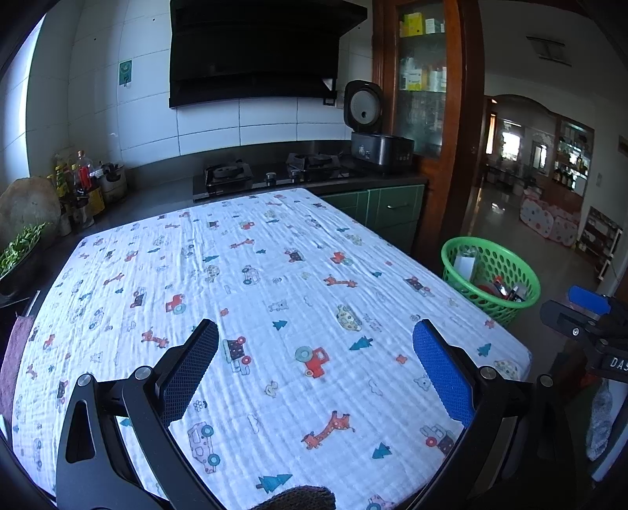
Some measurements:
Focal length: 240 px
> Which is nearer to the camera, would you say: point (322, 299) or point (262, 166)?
point (322, 299)
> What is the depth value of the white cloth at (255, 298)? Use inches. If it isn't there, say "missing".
13.3 inches
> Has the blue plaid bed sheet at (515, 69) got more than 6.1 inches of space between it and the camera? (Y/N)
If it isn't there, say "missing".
missing
